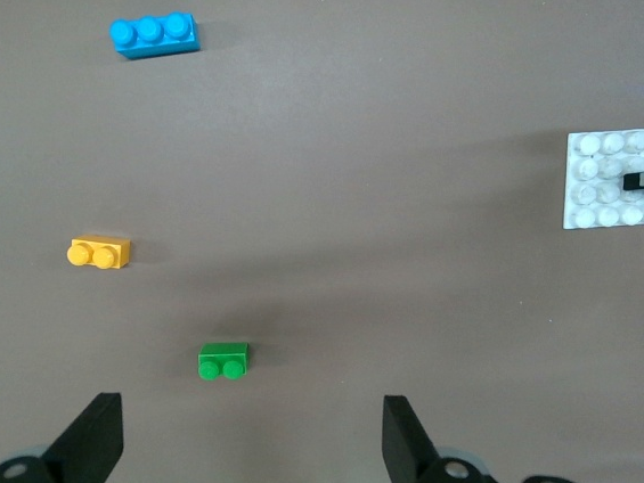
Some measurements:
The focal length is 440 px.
Which would survive longer if the image were gradually cropped from the right: the yellow block seen at x=99, y=253 or the green brick seen at x=225, y=361?
Answer: The yellow block
If I poke the green brick seen at x=225, y=361 on its left side, will it slide toward the centre of the photo?
Answer: Yes
If pixel rows were numbered from the bottom of the photo upward, which of the green brick seen at x=225, y=361 or the yellow block seen at x=99, y=253 would sit on a lower-numbered row?
Answer: The green brick
